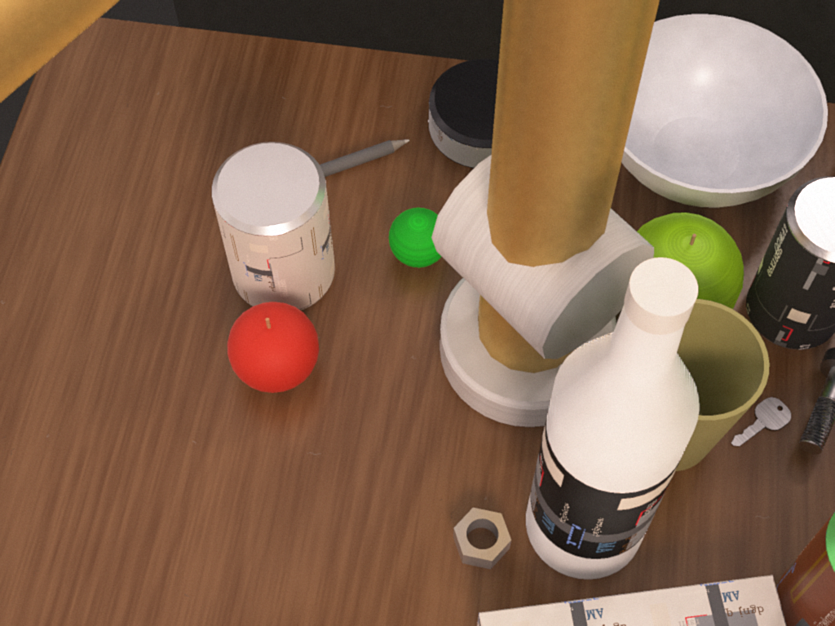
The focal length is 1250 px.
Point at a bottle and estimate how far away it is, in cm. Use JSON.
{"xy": [616, 429], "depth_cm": 61.9}
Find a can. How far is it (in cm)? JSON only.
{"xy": [275, 224], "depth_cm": 79.4}
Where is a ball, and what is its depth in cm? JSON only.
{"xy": [414, 237], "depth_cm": 87.4}
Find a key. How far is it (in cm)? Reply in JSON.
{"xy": [765, 420], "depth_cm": 84.5}
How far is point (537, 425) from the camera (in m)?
0.84
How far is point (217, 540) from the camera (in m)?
0.81
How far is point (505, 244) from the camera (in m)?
0.71
